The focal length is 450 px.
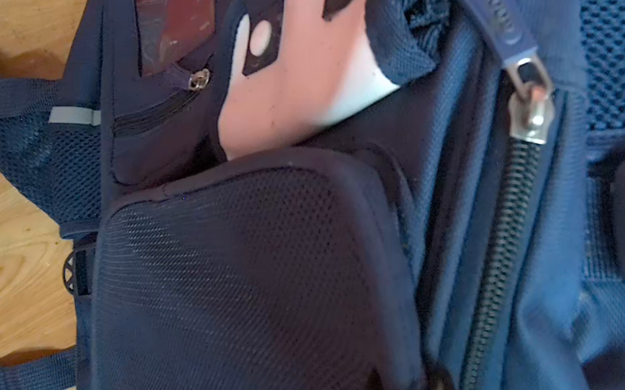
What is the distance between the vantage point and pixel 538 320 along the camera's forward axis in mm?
96

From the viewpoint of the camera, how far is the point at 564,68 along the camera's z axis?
0.297 ft

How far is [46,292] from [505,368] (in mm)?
369

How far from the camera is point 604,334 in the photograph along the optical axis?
109 millimetres

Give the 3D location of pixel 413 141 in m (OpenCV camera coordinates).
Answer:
(0.024, -0.012, 0.104)

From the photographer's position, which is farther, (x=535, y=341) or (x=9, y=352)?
(x=9, y=352)

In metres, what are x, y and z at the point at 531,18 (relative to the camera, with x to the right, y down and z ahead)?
(0.050, -0.037, 0.092)

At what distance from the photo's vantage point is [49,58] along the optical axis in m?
0.392

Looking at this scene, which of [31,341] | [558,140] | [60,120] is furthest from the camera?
[31,341]

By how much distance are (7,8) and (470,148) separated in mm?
427

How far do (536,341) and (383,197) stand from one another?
0.146 feet

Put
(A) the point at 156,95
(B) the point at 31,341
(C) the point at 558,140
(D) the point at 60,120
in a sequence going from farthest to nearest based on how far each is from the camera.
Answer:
(B) the point at 31,341 > (D) the point at 60,120 > (A) the point at 156,95 > (C) the point at 558,140

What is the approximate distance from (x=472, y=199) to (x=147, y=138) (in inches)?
8.75

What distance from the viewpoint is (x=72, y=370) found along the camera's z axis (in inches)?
14.75

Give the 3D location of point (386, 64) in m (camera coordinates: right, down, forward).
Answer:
(0.018, -0.030, 0.107)

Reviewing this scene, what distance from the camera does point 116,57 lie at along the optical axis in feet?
1.033

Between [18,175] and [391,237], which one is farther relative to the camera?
[18,175]

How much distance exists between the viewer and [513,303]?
0.096 metres

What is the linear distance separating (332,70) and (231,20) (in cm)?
10.5

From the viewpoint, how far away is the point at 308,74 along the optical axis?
135mm

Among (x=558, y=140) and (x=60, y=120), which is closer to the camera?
(x=558, y=140)

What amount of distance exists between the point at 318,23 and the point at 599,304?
4.21 inches

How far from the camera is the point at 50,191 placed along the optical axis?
1.196 feet
